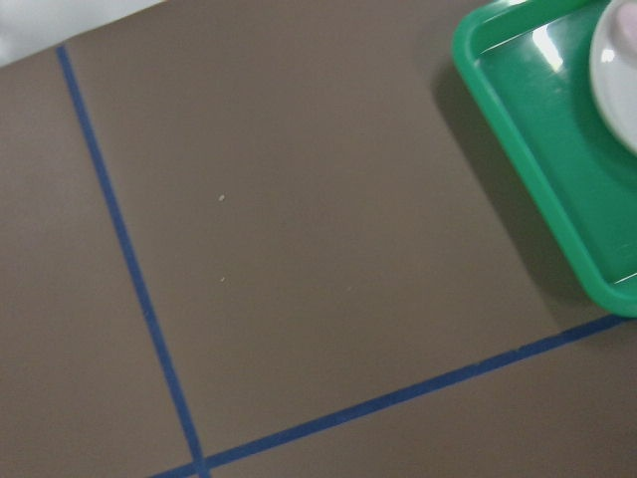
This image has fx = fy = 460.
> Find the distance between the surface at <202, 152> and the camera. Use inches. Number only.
16.3
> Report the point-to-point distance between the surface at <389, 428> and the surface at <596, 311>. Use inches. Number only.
7.5
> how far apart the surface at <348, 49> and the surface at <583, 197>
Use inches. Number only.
9.4
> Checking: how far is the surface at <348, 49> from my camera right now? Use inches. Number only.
16.5
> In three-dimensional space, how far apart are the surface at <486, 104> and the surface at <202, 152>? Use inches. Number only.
9.7
